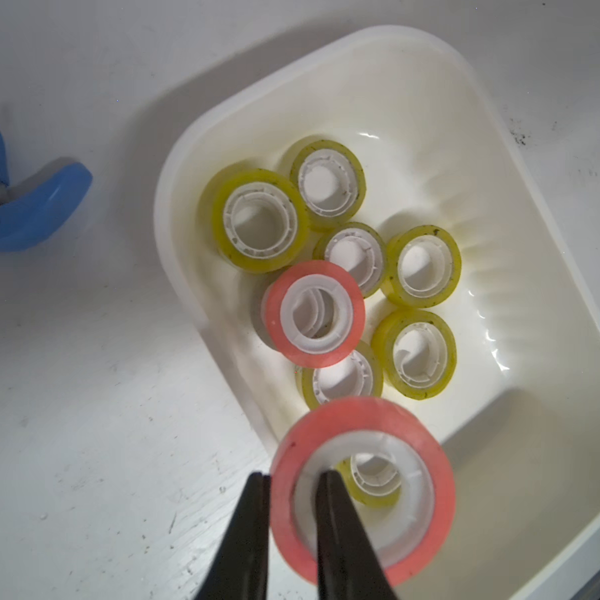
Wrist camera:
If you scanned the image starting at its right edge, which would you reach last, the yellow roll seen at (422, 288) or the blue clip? The blue clip.
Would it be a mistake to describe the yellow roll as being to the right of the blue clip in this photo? No.
